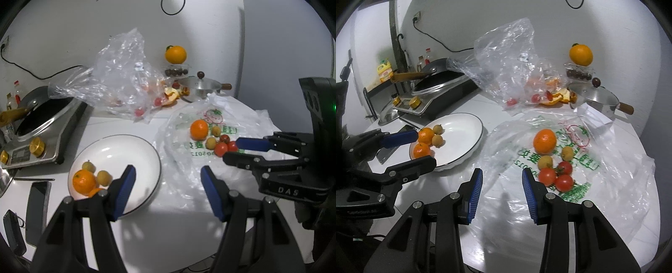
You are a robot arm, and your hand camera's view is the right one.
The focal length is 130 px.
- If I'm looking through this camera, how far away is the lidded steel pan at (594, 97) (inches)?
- Along the camera's viewing axis, the lidded steel pan at (594, 97) is 10.4 inches out.
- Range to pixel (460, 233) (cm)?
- The range from the camera to pixel (460, 233) is 13.4 centimeters.
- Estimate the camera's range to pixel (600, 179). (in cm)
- In this image, the depth of pixel (600, 179) is roughly 16.5 centimeters.
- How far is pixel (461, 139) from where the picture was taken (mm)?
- Along the camera's viewing axis, pixel (461, 139) is 279 millimeters out.
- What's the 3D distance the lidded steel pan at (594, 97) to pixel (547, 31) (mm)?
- The Euclidean distance from the lidded steel pan at (594, 97) to pixel (547, 31) measures 401 millimeters.
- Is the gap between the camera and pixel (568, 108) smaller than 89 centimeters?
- yes
